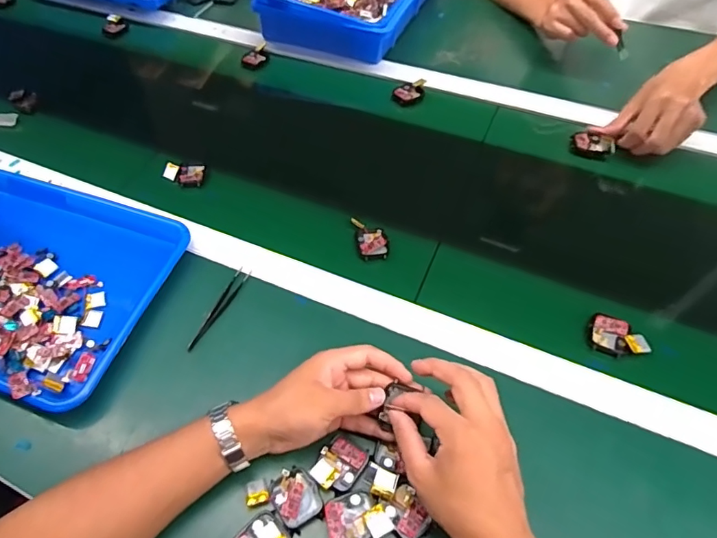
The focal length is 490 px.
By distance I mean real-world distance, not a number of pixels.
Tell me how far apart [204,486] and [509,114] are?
0.649 m

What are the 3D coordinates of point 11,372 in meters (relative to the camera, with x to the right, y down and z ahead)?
(-0.344, 0.103, 0.441)

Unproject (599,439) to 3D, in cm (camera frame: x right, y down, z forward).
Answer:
(21.6, 15.8, 48.5)

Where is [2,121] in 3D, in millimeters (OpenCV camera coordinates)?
(-540, -224, 683)

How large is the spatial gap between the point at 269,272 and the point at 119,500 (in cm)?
28.8

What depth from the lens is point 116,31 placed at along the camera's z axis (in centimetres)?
85.4

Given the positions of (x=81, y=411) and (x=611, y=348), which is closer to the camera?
(x=81, y=411)

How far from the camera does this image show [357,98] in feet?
2.640

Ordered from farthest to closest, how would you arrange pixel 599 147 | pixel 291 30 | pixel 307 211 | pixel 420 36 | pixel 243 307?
pixel 420 36 > pixel 291 30 > pixel 599 147 > pixel 307 211 > pixel 243 307

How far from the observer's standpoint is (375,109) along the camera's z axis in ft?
2.579

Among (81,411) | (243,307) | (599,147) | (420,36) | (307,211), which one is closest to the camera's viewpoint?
(81,411)

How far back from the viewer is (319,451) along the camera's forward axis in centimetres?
43.7

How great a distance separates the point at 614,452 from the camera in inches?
18.74

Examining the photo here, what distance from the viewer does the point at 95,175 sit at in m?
0.886

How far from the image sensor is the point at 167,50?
3.262 feet

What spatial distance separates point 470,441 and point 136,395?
31.6cm

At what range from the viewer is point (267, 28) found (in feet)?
2.674

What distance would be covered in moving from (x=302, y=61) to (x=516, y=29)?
37.3 cm

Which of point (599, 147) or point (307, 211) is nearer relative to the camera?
point (307, 211)

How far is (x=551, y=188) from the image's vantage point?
1223 millimetres

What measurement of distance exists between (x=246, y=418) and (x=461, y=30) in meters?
0.786

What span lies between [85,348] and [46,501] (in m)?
0.169

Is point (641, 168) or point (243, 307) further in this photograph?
point (641, 168)
